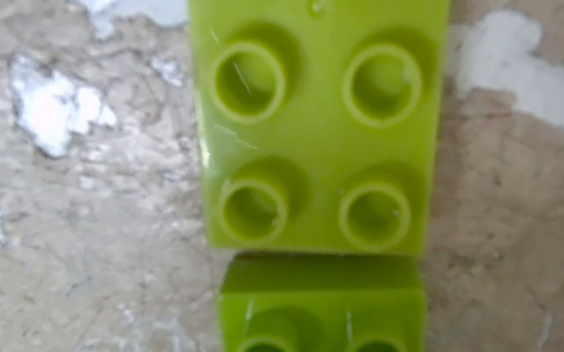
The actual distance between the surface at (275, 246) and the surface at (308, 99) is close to 2.0 centimetres.
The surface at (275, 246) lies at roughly 6.9 centimetres from the camera.
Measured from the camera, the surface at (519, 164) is 7.2 centimetres away.
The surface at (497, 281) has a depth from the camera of 7.9 centimetres.
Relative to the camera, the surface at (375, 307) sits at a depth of 7.1 centimetres.
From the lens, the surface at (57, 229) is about 8.6 centimetres away.
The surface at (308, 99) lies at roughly 6.2 centimetres from the camera.
